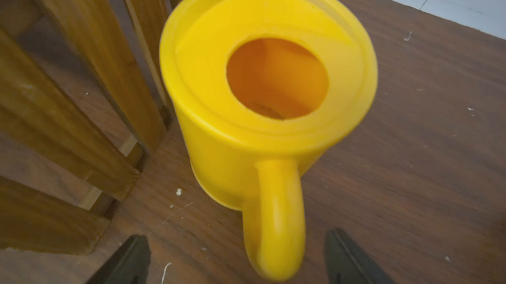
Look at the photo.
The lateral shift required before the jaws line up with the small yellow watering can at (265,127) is 1.3 centimetres right.
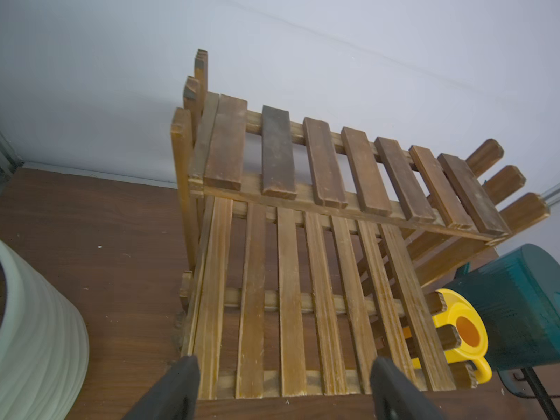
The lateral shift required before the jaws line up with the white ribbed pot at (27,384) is 19.6 centimetres left.
